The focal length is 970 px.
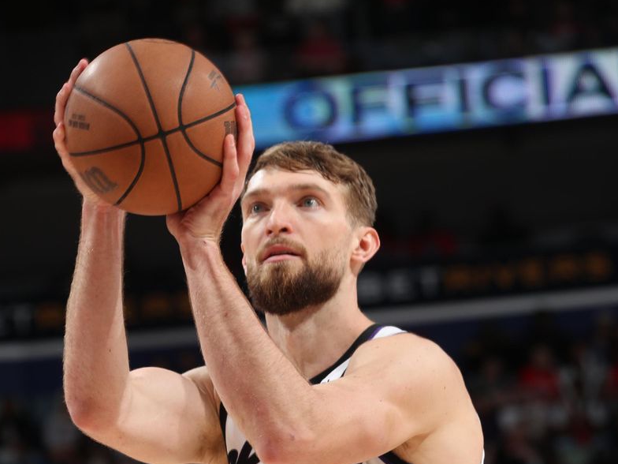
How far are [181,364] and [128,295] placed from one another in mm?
970

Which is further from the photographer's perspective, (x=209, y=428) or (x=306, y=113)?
(x=306, y=113)

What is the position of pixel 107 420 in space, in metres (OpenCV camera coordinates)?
(-0.64, 0.59, 3.06)

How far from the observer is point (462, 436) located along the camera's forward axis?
3084 millimetres

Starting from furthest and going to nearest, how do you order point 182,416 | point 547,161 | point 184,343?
point 547,161, point 184,343, point 182,416

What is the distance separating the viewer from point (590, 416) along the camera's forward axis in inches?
363

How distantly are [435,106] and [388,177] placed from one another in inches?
114

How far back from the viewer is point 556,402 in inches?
363

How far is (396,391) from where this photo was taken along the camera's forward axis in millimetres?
2805

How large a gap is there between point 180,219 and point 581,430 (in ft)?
23.5

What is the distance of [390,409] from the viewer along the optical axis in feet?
9.05

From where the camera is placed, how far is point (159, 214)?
2797 millimetres

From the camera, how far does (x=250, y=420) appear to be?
2.53 meters

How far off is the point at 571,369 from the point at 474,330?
1.66 m

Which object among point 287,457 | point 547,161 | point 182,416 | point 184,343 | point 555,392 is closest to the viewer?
point 287,457

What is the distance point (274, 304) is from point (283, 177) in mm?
439

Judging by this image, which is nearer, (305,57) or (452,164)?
(305,57)

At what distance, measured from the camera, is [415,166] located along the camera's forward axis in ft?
45.0

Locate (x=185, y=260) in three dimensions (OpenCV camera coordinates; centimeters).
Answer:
(-34, 8, 266)

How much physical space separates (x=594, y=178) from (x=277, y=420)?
1174cm

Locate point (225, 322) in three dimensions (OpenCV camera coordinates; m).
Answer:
(-0.22, 0.24, 2.58)

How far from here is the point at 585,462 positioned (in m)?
8.85

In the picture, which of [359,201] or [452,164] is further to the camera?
[452,164]
